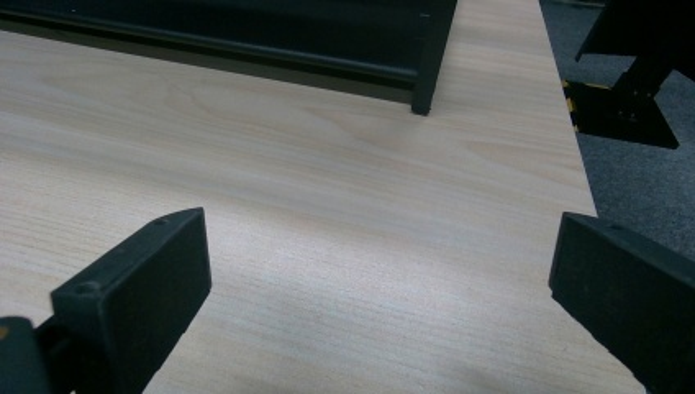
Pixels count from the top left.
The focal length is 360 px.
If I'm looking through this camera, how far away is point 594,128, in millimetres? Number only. 1306
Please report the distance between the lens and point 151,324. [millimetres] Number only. 67
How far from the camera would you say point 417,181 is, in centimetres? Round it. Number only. 25
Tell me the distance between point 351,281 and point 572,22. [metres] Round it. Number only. 2.45
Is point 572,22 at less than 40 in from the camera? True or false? false
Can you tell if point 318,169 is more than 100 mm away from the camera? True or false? true
